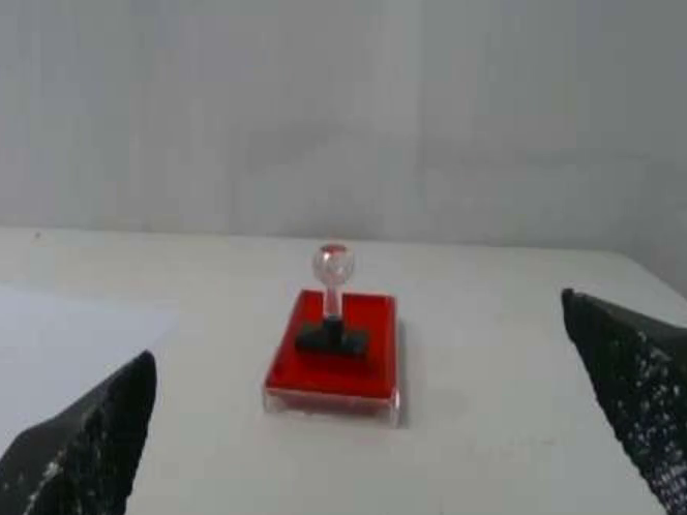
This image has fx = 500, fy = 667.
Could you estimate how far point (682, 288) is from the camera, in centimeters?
Approximately 63 centimeters.
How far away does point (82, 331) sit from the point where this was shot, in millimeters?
Somewhere near 429 millimeters.
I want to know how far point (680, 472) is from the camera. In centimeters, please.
Looks like 9 centimeters.
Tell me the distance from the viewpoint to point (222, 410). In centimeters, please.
Maybe 35 centimeters.
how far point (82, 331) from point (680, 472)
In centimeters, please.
Roughly 45 centimeters.
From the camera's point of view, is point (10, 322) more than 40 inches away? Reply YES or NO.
NO
